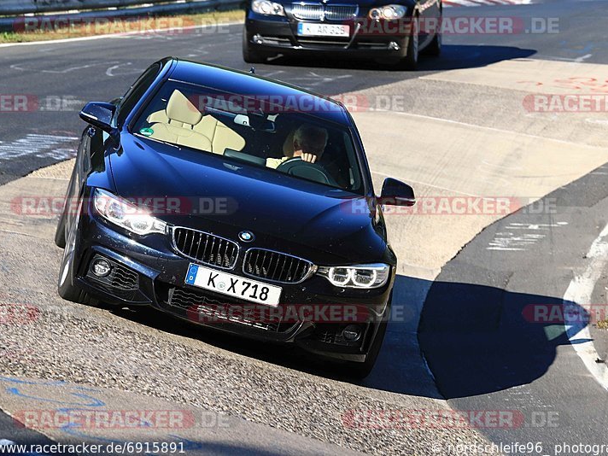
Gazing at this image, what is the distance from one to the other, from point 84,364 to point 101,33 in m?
32.7

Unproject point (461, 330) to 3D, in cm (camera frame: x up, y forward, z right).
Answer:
(-74, 1697, 115)

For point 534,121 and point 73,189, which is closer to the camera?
point 73,189

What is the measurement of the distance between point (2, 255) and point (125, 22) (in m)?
32.3

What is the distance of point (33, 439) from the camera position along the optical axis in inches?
378

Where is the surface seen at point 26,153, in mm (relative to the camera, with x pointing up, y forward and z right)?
(727, 22711, -2706)

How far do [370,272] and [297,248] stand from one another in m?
0.56

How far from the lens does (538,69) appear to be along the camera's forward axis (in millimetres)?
40137

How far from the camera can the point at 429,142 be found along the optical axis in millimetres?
28301

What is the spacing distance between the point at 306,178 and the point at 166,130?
0.97 metres

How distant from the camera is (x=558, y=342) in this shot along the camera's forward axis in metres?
16.7

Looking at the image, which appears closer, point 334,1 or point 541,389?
point 541,389

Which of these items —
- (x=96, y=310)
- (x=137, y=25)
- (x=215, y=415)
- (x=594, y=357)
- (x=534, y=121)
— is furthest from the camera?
(x=137, y=25)

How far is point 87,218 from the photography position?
12879 mm

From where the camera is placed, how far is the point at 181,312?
41.3ft

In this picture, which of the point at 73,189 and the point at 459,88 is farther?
the point at 459,88

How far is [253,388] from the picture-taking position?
482 inches

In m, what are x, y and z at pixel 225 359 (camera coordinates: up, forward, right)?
(-0.73, 12.98, -0.44)

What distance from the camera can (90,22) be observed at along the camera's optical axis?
149ft

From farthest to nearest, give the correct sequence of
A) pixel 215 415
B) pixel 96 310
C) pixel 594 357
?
pixel 594 357, pixel 96 310, pixel 215 415

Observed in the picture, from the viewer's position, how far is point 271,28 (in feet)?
114

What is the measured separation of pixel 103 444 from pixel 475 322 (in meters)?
7.85

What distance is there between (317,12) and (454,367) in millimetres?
19432
